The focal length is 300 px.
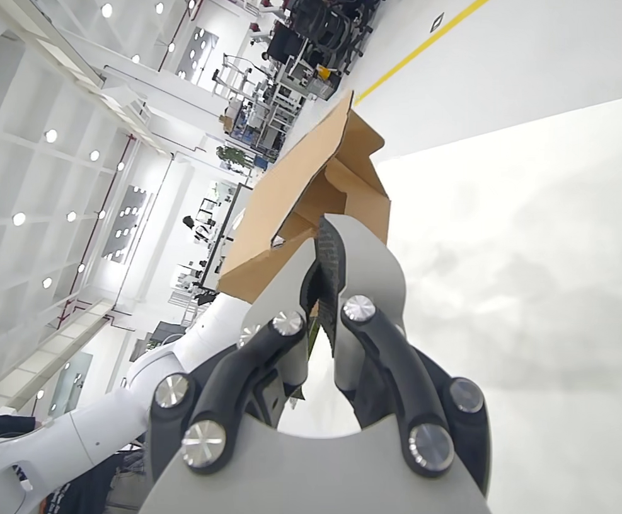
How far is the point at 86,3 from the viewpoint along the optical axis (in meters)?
4.00

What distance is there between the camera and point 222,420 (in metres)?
0.06

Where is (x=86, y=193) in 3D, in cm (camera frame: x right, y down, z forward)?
(-455.7, -127.5, 610.1)

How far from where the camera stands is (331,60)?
4.06m

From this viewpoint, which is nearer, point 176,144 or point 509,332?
point 509,332

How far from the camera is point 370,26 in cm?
384.4

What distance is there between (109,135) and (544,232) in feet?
25.55

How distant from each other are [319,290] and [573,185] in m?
0.33

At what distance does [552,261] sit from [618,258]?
0.06 meters

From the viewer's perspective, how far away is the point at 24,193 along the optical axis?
15.098 ft

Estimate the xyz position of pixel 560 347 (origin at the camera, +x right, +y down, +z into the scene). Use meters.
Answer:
(0.227, 0.084, 0.257)

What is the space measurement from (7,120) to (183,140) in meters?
3.12

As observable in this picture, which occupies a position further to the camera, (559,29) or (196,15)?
(196,15)

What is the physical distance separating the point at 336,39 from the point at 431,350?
4.41 meters

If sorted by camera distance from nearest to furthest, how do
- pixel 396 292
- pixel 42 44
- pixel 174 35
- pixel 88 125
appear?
pixel 396 292 < pixel 42 44 < pixel 88 125 < pixel 174 35

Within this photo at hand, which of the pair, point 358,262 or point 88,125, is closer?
point 358,262

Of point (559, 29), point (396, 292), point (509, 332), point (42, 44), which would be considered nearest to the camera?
point (396, 292)

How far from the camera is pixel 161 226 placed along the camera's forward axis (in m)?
6.74

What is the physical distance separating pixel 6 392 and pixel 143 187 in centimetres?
435.8

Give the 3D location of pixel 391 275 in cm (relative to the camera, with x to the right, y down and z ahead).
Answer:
(2.5, 0.6, 9.7)

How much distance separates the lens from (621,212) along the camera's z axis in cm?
23.3

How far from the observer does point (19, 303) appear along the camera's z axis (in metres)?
5.20

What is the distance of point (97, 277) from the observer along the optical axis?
664.2 cm
